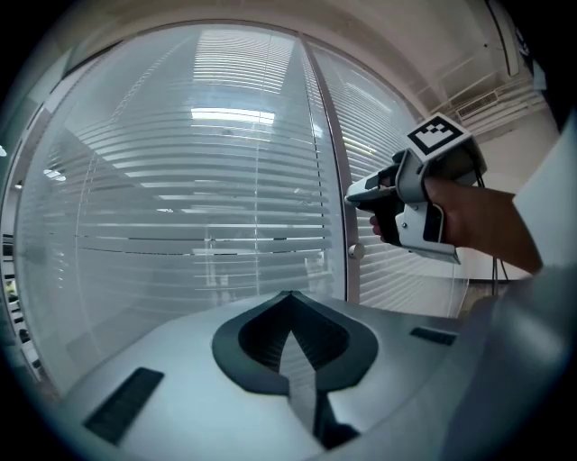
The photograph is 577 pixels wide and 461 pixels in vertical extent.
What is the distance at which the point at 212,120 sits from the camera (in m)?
0.20

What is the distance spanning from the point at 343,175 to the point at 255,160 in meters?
0.18

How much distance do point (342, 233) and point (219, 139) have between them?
11.90 inches

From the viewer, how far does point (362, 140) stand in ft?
1.13

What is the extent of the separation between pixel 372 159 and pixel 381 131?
0.22m

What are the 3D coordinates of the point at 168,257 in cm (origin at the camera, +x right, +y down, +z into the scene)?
(-18.5, 4.4, 16.6)

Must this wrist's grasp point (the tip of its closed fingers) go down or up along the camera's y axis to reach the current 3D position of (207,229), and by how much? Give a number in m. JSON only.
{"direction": "up", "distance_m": 0.052}

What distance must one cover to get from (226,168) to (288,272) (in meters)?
0.21

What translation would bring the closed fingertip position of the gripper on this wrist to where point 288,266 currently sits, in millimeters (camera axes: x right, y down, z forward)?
(-10, 13, 119)

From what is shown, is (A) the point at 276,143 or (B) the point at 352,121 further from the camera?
(B) the point at 352,121

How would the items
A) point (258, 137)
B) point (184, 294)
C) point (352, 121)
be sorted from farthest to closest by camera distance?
point (352, 121) → point (258, 137) → point (184, 294)

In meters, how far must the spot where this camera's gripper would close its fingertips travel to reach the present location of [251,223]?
0.14

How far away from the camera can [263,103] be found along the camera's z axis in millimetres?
246

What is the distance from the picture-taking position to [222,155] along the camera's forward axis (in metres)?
0.21

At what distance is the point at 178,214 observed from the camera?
0.586 ft

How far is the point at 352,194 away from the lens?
0.690 feet

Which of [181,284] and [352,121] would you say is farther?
[352,121]

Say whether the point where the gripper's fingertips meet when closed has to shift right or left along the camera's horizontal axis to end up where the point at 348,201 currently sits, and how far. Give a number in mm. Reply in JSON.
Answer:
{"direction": "right", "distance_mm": 102}

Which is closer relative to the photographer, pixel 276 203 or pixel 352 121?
pixel 276 203

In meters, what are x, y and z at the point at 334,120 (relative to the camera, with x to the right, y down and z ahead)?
(0.118, -0.278, 0.284)

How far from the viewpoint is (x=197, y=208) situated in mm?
190

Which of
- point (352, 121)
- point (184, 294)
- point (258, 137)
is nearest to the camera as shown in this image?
point (184, 294)

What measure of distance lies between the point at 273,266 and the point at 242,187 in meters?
0.14

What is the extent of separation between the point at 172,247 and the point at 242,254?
0.11 m

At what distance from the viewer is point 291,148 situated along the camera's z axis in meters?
0.26

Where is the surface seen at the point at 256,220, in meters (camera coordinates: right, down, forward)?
(-0.053, -0.014, 0.220)

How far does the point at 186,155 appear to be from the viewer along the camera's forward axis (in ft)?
0.61
